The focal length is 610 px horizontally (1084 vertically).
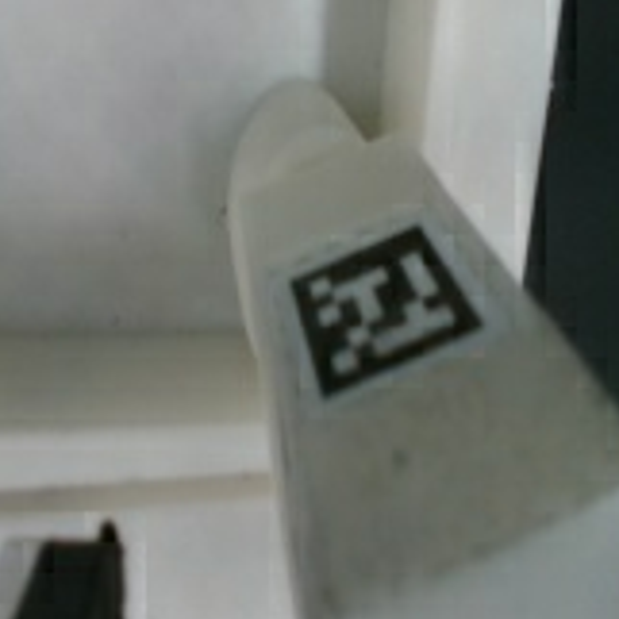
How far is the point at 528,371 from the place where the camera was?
7.1 cm

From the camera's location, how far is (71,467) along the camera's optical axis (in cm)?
12.0

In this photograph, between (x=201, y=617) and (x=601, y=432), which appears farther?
(x=201, y=617)

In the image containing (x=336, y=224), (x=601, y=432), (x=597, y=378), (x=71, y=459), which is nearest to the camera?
(x=601, y=432)

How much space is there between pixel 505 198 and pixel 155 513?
0.082 m

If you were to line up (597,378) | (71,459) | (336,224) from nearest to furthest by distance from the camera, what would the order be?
(336,224) < (71,459) < (597,378)

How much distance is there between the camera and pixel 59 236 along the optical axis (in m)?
0.135

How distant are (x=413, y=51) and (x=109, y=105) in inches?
2.60

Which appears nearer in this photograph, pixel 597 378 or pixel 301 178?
pixel 301 178

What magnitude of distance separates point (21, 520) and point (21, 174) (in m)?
0.041

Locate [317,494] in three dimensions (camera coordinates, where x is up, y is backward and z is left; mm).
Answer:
(-11, -65, -1)

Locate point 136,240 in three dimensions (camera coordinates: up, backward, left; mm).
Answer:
(9, -140, 40)

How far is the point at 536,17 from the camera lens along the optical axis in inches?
4.75

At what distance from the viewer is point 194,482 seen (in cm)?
12.8

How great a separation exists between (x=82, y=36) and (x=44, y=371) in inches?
1.62

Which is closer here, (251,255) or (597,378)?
(251,255)

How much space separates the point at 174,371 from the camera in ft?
0.453

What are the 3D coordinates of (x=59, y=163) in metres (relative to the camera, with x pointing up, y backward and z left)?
(0.018, -0.132, 0.054)

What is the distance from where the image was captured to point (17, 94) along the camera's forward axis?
0.415 feet

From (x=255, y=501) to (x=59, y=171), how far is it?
0.059 meters

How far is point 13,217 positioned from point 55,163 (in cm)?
1.1

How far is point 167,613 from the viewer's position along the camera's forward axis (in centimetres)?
13.1

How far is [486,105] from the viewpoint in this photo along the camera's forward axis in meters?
0.122
